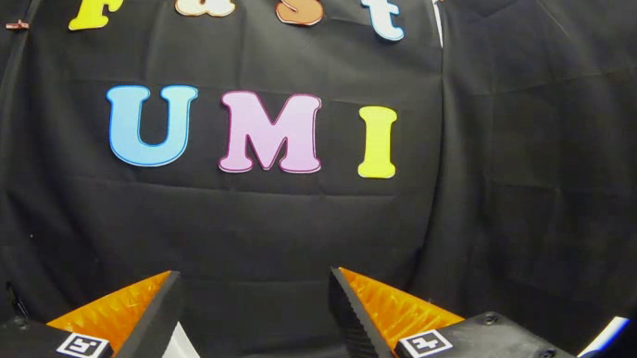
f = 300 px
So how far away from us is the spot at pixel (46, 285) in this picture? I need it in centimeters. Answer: 75.2 centimeters, roughly.
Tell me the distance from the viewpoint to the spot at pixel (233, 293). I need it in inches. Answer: 38.5 inches from the camera.
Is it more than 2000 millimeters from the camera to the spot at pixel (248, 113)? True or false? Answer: False
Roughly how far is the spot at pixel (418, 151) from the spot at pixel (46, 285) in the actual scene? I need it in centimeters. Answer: Approximately 165.6 centimeters.
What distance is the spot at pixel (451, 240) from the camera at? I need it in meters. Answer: Depth: 1.184 meters.
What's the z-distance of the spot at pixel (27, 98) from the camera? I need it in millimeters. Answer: Depth: 724 millimeters.
